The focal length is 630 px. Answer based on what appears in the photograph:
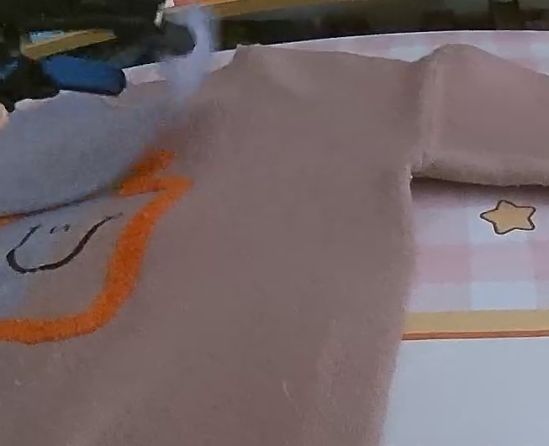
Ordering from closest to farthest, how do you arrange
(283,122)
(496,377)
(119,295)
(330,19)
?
(496,377)
(119,295)
(283,122)
(330,19)

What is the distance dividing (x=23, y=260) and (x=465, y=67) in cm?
28.4

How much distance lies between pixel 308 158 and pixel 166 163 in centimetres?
9.2

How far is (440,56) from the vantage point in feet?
1.265

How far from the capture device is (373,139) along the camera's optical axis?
335mm

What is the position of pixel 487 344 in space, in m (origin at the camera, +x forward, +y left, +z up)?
(0.219, -0.078, -0.044)

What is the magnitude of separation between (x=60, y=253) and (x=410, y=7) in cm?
56.1

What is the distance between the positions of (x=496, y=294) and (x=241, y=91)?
25.0 centimetres

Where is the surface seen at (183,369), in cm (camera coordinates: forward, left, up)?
(23.7, 3.6, -5.5)

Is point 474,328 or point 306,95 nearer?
point 474,328

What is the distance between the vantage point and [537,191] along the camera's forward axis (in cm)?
28.4

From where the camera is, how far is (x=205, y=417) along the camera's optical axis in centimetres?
21.6

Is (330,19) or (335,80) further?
(330,19)

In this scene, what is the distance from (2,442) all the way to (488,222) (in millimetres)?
233

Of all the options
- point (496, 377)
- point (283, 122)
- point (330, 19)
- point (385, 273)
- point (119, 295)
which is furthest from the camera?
point (330, 19)

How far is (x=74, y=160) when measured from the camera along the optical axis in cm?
41.6

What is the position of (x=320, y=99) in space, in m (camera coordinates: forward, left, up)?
(0.392, -0.027, 0.078)

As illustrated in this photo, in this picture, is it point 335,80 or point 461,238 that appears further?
point 335,80

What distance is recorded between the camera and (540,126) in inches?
12.57

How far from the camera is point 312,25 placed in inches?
28.54

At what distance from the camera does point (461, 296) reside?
0.793 feet

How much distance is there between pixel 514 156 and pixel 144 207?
0.195m

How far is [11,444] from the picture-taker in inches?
9.04
